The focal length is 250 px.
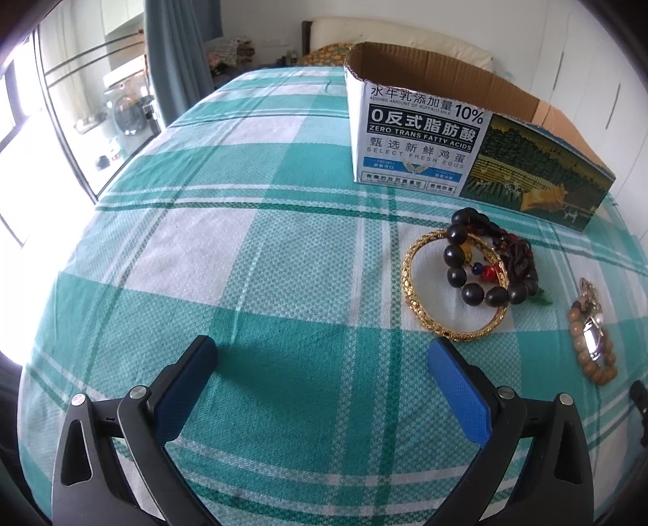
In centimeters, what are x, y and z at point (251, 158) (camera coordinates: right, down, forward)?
(-6.4, -9.9, 20.4)

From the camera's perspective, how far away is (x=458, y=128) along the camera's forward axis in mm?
127

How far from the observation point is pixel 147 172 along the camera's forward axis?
8.10 inches

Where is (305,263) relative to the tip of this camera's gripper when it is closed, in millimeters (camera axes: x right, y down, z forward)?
(-9, -37, 8)

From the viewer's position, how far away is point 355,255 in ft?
0.466

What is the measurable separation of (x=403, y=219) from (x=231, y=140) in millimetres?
196

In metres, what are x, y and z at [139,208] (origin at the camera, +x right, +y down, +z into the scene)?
(-0.160, -0.052, 0.171)

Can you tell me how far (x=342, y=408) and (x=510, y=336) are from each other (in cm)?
10.3

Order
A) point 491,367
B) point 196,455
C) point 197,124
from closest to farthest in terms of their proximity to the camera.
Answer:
point 196,455 < point 491,367 < point 197,124

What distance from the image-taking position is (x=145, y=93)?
1.223 m

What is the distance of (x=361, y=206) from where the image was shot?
6.56 inches

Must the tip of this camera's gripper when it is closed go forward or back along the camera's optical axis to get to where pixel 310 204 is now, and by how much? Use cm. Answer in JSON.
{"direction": "forward", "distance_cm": 3.6}

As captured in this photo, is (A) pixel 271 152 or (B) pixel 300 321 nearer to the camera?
(B) pixel 300 321

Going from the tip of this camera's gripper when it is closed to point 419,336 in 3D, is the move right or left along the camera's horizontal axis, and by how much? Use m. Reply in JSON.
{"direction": "right", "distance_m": 0.048}

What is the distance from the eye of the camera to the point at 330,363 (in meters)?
0.107

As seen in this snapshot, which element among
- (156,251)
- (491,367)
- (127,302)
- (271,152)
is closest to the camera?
(491,367)

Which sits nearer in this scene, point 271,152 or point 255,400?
point 255,400

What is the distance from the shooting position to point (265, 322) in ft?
0.388

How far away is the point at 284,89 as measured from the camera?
344 millimetres

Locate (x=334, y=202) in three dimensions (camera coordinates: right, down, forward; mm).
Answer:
(9, -46, 168)

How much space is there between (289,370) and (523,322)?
0.139 m

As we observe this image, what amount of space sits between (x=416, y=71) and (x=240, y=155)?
24.9 centimetres

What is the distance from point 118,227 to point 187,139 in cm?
14.7

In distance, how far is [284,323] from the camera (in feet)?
0.388

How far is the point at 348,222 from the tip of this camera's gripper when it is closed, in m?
0.071

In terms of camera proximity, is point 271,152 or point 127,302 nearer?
point 127,302

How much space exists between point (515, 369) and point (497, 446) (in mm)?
85
